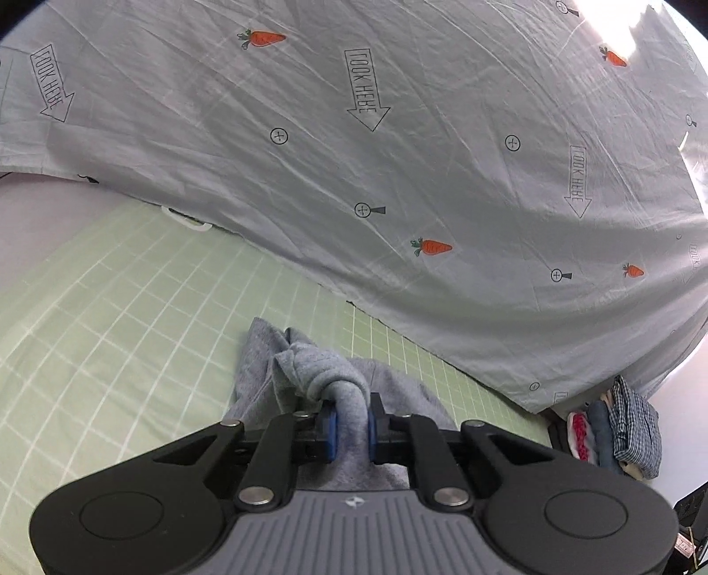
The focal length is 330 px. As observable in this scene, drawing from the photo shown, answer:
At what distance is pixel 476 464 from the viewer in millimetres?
79

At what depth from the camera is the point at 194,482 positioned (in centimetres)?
6.1

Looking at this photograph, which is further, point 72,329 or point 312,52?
point 312,52

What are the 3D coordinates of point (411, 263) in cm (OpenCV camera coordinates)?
(10.6, -10.7, 58.6)

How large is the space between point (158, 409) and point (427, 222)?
1.603ft

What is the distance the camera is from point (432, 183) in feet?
1.631

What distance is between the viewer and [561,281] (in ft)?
1.896

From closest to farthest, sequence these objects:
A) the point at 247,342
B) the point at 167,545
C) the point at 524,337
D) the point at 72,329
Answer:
the point at 167,545
the point at 72,329
the point at 247,342
the point at 524,337

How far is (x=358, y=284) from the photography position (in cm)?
61.2

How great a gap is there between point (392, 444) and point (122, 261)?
40.9 cm

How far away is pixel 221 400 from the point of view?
12.54 inches

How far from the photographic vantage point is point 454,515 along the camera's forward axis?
0.176 ft

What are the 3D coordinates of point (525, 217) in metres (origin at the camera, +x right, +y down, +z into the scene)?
(0.307, -0.187, 0.511)

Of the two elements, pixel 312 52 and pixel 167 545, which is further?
pixel 312 52

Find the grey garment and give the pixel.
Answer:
(265, 366)

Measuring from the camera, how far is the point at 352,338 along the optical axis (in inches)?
21.15

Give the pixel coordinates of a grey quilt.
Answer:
(349, 405)

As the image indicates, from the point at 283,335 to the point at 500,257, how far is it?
0.422 m

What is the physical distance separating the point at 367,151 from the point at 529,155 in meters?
0.274

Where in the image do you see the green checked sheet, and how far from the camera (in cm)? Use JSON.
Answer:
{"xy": [109, 309], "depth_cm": 29.3}
